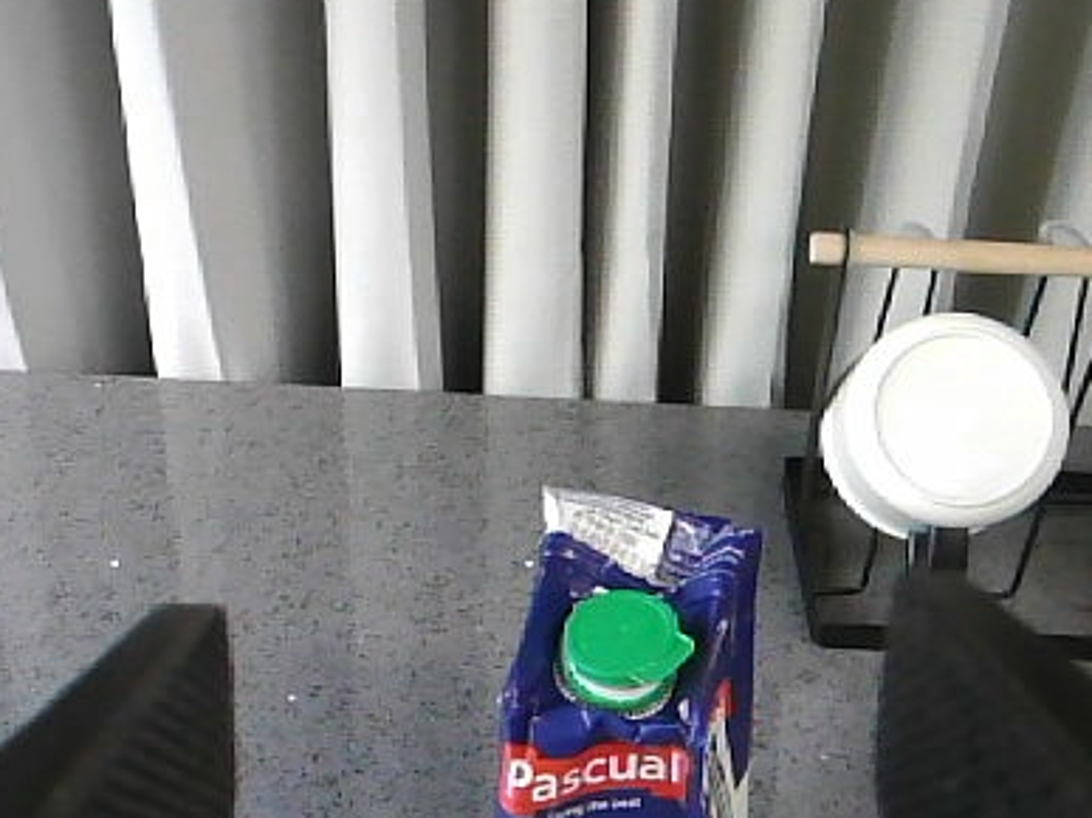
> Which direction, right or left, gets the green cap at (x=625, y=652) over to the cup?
Right.
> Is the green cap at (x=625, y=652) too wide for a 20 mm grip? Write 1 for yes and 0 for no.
1
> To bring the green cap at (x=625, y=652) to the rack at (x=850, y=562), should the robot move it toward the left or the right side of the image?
Right.
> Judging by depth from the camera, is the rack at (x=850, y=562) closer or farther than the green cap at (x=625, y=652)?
Farther.
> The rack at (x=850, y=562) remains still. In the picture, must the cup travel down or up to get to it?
Down.
